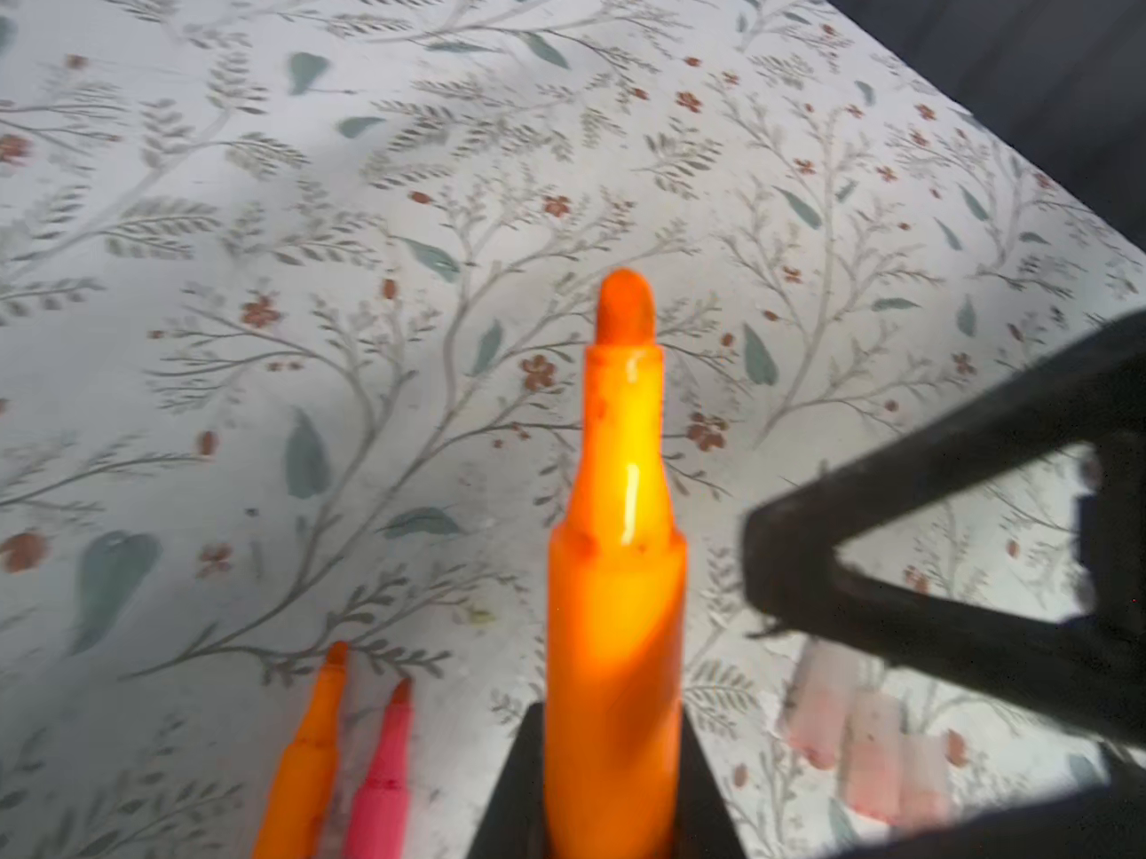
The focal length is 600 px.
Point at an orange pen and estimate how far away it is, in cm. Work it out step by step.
Location: (591, 650)
Opposite edges: (548, 597), (683, 600)
Size in pixels = sqrt((683 - 548)^2 + (600 - 597)^2) = 135 px
Physical size: about 1.4 cm
Distance from the camera = focal length * physical size / size in pixels = 600 * 1.4 / 135 = 6.2 cm
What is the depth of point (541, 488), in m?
0.23
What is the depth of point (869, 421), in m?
0.28
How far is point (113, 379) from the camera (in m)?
0.20
